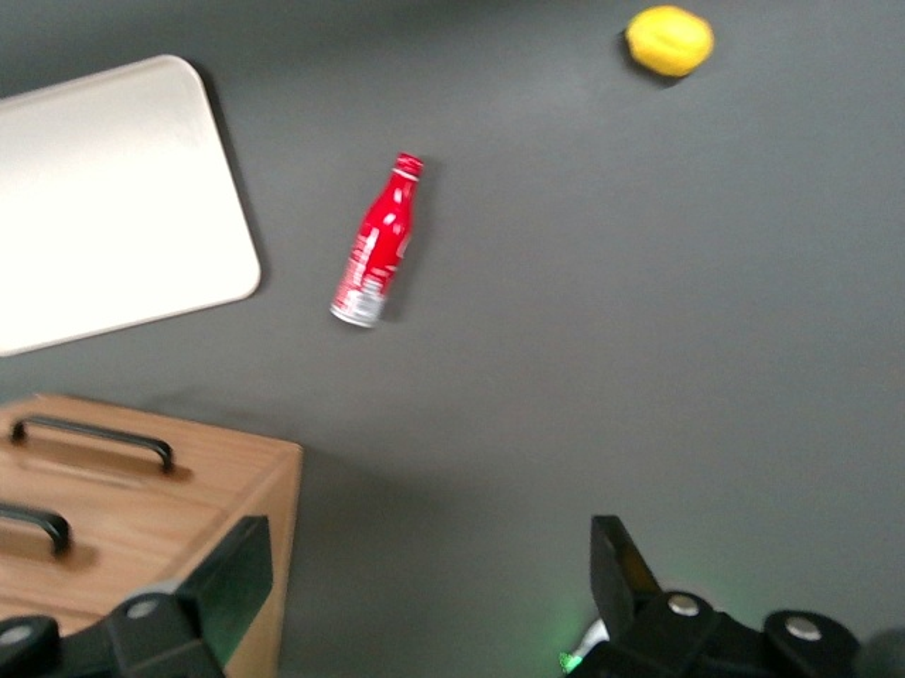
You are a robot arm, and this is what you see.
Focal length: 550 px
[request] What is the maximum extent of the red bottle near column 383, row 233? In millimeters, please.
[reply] 189
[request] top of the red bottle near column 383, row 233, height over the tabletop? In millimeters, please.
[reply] 38
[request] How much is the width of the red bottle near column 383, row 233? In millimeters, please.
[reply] 53
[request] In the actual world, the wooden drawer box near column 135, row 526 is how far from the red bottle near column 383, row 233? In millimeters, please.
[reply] 355
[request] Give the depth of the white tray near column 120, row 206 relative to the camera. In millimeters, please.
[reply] 612
